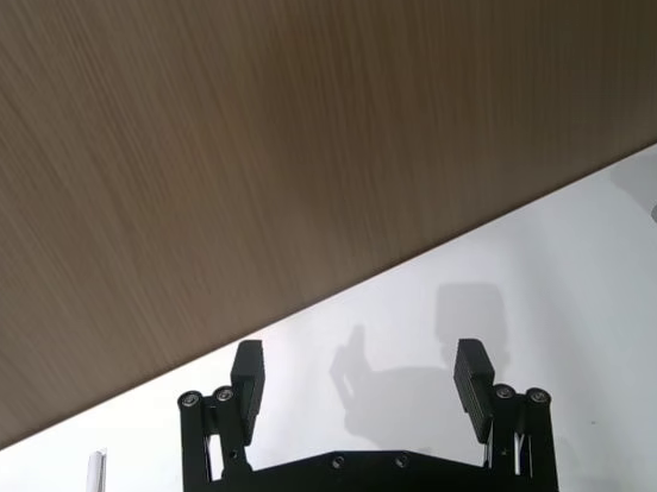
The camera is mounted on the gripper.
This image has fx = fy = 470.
<question>Distance from camera: which is greater, the point at [173, 210] or the point at [624, 142]?
Options: the point at [173, 210] | the point at [624, 142]</question>
<answer>the point at [624, 142]</answer>
<question>Which of the point at [604, 300] or the point at [501, 1] is the shorter distance from the camera?
Options: the point at [501, 1] | the point at [604, 300]</question>
<answer>the point at [604, 300]</answer>
<question>From where this photo was taken, how far away is the point at [340, 77]?
Options: 9.5 inches | 6.3 inches | 14.2 inches | 21.3 inches</question>
<answer>14.2 inches</answer>
<question>how far away is the point at [177, 278] from the camera in this shot
Options: 7.1 inches | 14.2 inches</question>
<answer>14.2 inches</answer>
